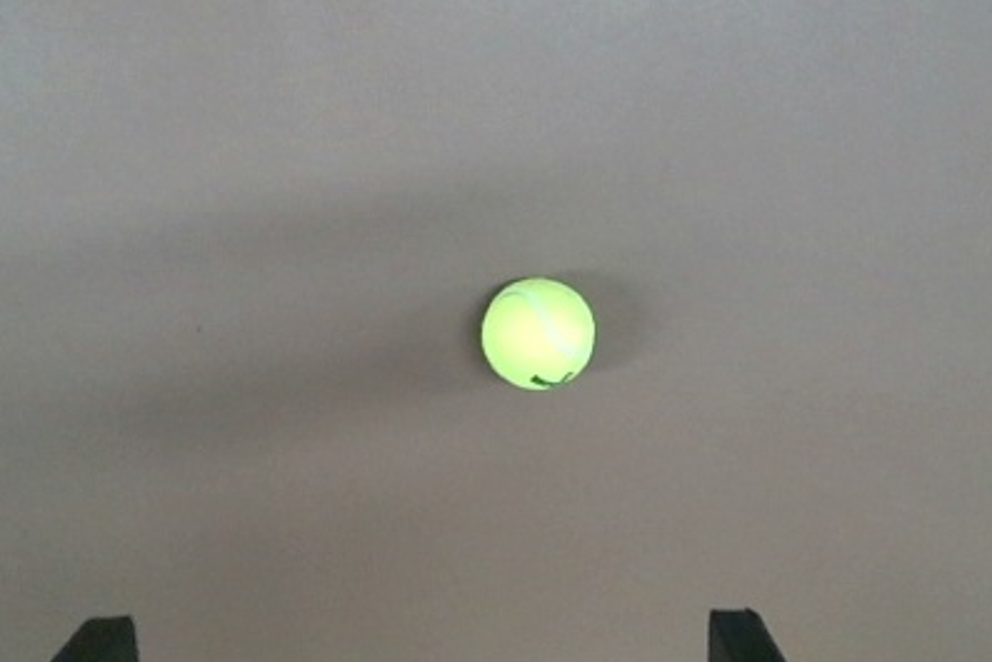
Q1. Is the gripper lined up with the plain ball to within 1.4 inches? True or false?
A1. False.

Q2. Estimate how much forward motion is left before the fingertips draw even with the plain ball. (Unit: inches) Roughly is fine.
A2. 16 inches or so.

